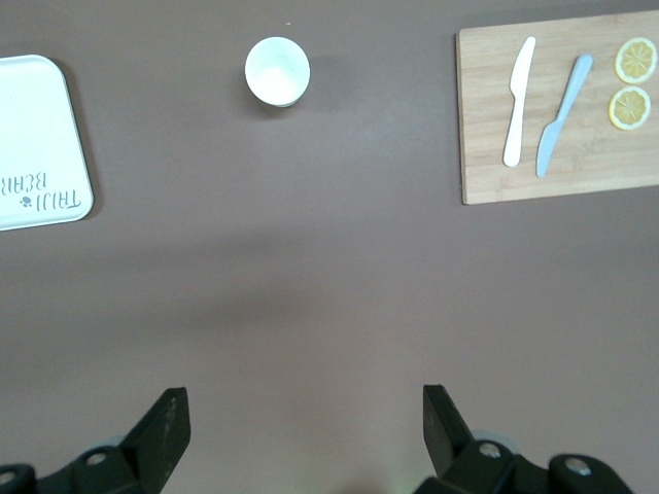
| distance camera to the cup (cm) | 49 |
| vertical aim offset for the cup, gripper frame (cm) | up by 24 |
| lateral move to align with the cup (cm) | left by 5 |
